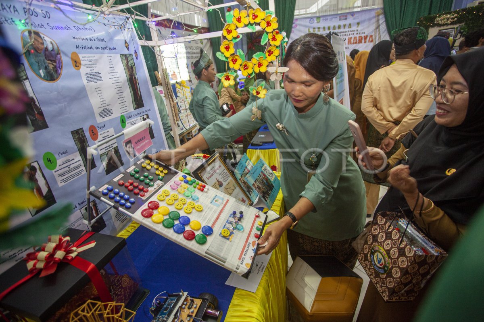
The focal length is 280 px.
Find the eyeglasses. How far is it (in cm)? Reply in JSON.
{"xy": [443, 93], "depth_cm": 82.8}
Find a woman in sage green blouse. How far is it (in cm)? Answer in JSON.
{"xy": [299, 149], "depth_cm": 99.4}
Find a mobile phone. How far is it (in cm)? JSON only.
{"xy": [360, 143], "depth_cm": 86.2}
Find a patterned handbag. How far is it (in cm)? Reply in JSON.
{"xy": [399, 256], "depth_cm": 77.6}
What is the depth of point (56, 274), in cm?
62.3
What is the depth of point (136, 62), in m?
1.135
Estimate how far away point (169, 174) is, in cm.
92.5
